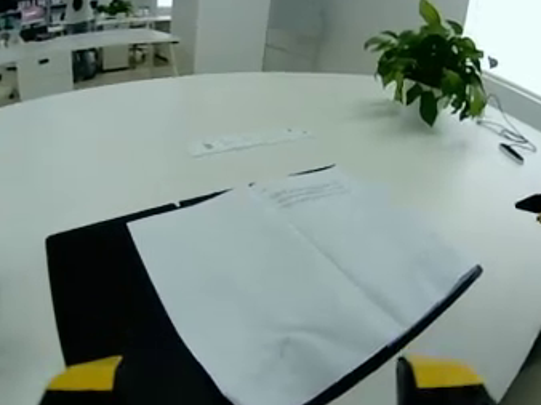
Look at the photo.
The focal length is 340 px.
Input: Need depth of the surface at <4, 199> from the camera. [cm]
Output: I'd estimate 40.9 cm.
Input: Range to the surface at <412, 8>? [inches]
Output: About 90.3 in from the camera.
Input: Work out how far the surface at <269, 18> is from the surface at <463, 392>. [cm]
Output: Estimated: 400.8 cm.
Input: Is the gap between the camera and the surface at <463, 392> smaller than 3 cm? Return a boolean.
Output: False
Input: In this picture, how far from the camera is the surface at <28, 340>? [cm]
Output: Depth: 24.0 cm.
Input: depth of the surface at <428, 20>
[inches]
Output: Its depth is about 33.9 in.
